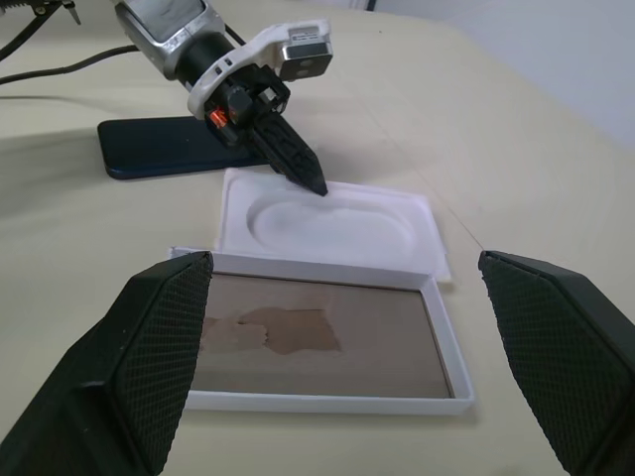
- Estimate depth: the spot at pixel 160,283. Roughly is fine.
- About 7 centimeters
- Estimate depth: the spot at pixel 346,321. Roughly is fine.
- About 25 centimeters
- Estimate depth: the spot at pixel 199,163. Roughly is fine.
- About 33 centimeters
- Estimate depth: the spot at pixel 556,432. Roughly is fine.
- About 7 centimeters
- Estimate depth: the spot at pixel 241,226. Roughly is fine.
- About 29 centimeters
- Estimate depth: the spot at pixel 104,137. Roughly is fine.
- About 34 centimeters
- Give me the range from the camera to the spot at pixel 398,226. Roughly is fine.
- About 33 centimeters
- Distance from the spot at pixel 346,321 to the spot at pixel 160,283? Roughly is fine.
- About 18 centimeters
